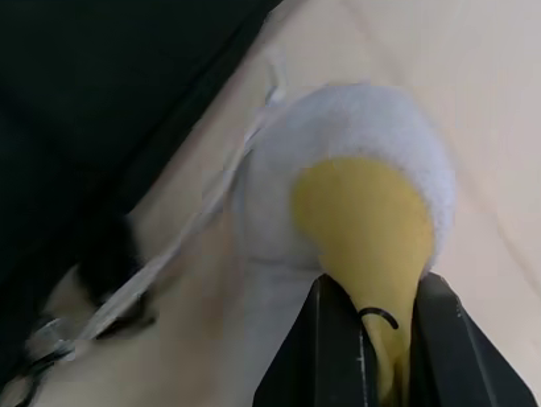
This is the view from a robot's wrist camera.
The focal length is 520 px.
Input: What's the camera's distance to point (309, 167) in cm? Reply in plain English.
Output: Roughly 9 centimeters from the viewpoint.
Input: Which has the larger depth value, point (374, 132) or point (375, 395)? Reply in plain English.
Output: Point (374, 132) is deeper.
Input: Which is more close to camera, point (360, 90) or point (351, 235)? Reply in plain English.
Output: point (351, 235)
